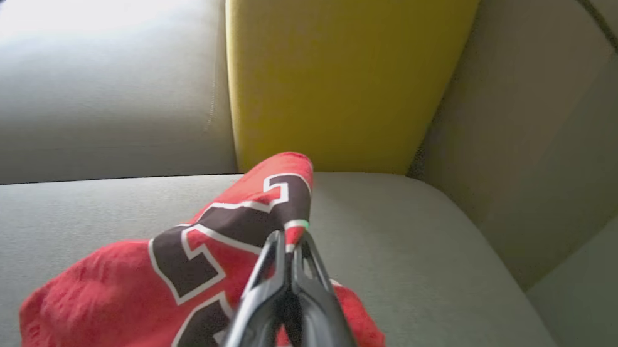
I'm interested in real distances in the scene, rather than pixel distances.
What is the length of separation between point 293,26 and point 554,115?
0.301m

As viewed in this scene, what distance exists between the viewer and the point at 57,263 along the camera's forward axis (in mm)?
273

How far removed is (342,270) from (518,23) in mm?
328

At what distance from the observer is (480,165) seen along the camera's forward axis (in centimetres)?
42.9

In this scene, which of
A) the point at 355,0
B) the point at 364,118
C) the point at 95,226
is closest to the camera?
the point at 95,226

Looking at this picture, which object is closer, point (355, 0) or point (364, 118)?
point (355, 0)

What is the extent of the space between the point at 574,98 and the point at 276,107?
33.4 centimetres

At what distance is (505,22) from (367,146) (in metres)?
0.214

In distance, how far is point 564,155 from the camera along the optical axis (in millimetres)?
333

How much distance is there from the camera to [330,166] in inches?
19.84

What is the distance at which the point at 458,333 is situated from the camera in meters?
0.269

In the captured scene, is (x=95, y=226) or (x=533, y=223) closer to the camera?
(x=95, y=226)

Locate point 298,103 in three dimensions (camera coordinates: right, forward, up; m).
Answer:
(-0.016, 0.455, 0.098)

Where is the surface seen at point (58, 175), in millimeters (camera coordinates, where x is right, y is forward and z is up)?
(-404, 467, 0)

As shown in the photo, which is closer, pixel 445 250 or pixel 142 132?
pixel 445 250

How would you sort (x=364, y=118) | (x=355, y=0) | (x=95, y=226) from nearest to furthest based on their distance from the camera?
(x=95, y=226)
(x=355, y=0)
(x=364, y=118)

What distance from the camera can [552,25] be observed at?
1.081 feet

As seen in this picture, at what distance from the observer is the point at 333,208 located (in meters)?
0.390

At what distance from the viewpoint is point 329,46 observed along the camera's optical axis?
0.409 metres

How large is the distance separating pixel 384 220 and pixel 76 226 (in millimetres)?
344

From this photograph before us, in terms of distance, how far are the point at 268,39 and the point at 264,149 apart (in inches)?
6.24

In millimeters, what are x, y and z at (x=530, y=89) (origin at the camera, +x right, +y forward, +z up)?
(236, 356, 89)

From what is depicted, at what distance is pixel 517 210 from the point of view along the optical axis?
38.7cm
